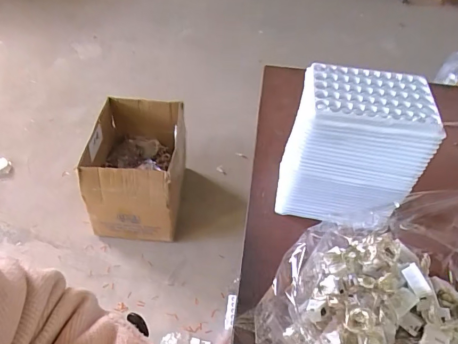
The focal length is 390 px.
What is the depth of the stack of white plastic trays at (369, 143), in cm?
45.8
